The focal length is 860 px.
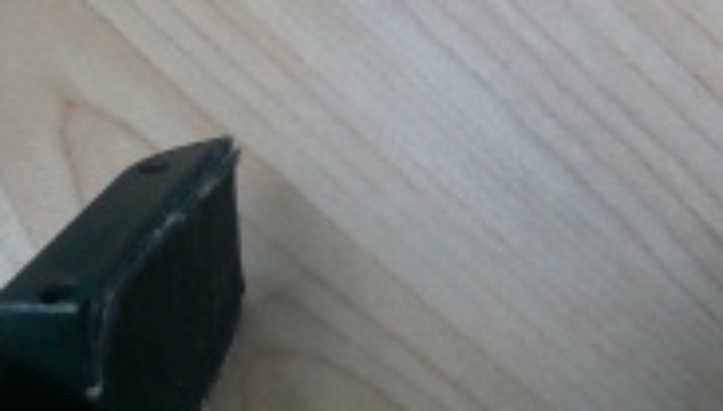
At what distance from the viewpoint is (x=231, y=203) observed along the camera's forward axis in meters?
0.092

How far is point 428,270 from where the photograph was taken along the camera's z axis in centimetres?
10.8

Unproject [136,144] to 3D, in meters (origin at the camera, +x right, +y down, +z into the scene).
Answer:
(-0.030, -0.008, 0.120)

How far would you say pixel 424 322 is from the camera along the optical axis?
0.105m

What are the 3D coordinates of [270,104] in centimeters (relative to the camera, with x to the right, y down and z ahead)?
(-1.2, -1.4, 12.1)

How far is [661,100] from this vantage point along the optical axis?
11.5 cm

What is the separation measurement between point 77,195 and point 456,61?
5.4cm

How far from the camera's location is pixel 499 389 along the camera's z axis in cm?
10.1

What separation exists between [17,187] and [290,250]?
3.8 cm

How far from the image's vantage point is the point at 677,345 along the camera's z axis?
100 mm

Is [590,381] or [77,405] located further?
[590,381]

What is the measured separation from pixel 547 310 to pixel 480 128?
0.088 feet

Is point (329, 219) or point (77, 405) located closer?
point (77, 405)

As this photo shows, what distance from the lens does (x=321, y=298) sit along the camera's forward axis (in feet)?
0.353

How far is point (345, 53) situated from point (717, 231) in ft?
0.185

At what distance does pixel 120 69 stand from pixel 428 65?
44 millimetres

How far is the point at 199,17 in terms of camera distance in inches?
5.06

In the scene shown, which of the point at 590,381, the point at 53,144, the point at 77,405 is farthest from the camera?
the point at 53,144

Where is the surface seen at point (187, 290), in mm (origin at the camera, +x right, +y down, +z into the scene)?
(-16, 8, 82)

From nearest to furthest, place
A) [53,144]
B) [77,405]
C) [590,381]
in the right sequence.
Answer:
[77,405], [590,381], [53,144]

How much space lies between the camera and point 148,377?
74 mm

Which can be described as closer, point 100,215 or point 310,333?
point 100,215
